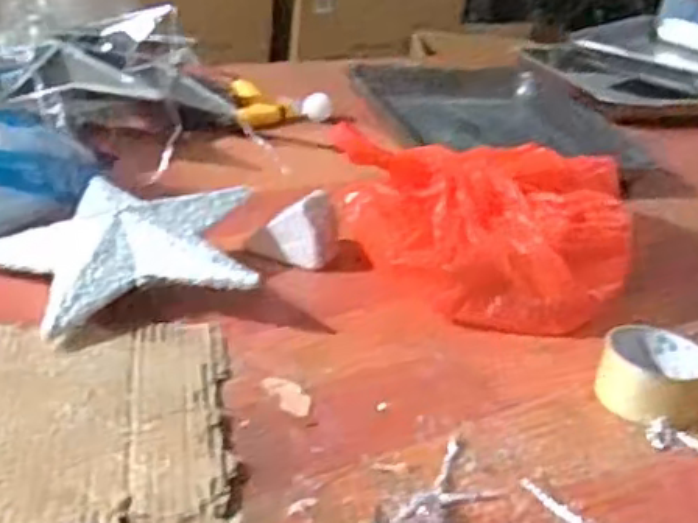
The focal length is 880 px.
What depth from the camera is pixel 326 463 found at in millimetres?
591

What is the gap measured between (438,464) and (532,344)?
21.6cm

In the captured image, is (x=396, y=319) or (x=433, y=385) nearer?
(x=433, y=385)

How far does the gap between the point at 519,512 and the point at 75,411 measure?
0.305 metres

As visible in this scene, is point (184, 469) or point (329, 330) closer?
point (184, 469)

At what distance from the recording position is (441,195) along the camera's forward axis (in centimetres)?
81.2

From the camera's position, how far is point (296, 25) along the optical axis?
2610mm

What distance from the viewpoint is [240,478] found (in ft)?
1.849

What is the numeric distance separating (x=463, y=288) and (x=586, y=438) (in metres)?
0.169

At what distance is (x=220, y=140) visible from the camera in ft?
3.760

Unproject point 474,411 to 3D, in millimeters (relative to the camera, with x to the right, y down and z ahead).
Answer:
(95, 114, 667)

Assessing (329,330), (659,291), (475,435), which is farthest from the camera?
(659,291)

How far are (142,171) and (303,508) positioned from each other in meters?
0.647

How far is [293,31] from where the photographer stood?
103.31 inches

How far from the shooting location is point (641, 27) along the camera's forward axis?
6.749 ft

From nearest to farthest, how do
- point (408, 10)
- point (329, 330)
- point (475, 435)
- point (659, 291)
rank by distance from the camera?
point (475, 435) < point (329, 330) < point (659, 291) < point (408, 10)

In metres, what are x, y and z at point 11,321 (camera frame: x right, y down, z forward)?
(-0.277, 0.049, 0.726)

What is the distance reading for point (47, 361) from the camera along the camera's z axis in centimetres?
65.5

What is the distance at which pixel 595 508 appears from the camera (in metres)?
0.576

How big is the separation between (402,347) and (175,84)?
1.967 ft

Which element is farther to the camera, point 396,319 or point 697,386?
point 396,319

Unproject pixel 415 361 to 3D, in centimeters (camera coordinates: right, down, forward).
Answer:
(5.5, 8.3, 72.6)

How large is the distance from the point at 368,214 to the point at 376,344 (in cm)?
15.4
